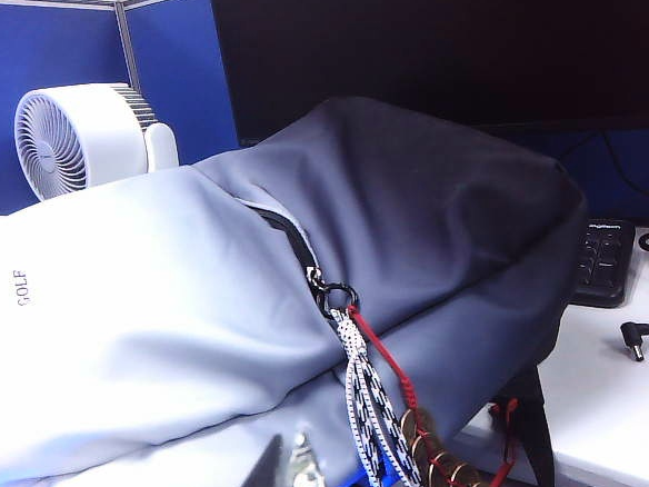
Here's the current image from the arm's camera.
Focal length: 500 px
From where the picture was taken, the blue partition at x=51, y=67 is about 915 mm away.
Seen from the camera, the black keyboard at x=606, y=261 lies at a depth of 470 mm.
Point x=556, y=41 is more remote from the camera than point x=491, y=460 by 180 mm.
